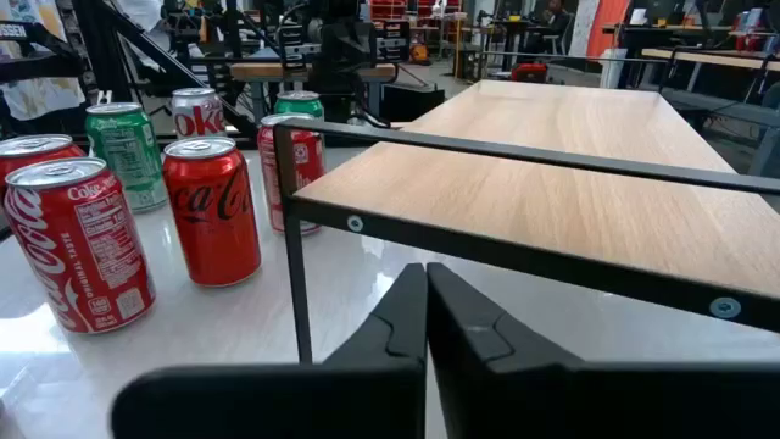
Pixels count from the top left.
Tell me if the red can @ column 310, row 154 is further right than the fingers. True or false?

False.

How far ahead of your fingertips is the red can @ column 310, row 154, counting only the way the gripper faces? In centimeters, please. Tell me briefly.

Roughly 29.8 centimeters ahead of the tips.

